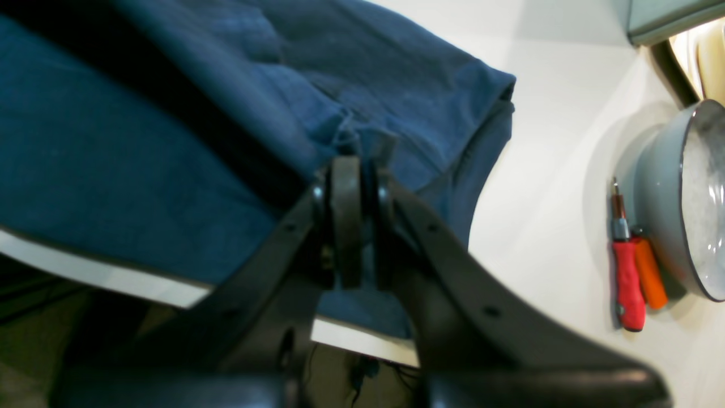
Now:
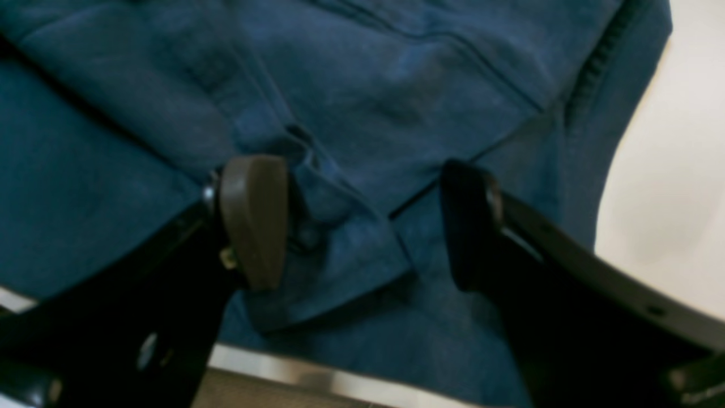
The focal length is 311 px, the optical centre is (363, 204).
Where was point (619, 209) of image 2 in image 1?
[478, 234]
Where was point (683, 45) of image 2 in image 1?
[513, 147]
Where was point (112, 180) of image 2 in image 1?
[197, 188]
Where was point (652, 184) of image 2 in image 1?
[495, 221]
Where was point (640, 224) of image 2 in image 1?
[488, 243]
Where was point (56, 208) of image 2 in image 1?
[158, 202]
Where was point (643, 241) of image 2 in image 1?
[490, 253]
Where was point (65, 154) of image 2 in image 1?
[170, 170]
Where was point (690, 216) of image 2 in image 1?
[515, 241]
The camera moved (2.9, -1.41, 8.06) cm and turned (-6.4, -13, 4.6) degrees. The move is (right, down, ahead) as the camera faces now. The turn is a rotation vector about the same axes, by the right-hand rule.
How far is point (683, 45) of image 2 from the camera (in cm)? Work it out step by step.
In image 1: (513, 147)
Lens distortion: too large to triangulate
Depth by eye ≈ 13.7 cm
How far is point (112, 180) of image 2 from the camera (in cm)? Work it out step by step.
In image 1: (197, 188)
Lens distortion: small
Corrected for the turn = (197, 188) rotated by (6.4, 13, -4.6) degrees = (276, 165)
Parallax in x = 276 - 112 = 164 px
Pixels from centre = 276 - 363 = -87 px
Depth = (focal length × move right - pixels from centre × move ahead) / parallax = (311 × 2.9 - (-87) × 8.06) / 164 = (901.9 - (-701.22)) / 164 = 1603.12 / 164 = 9.8 cm
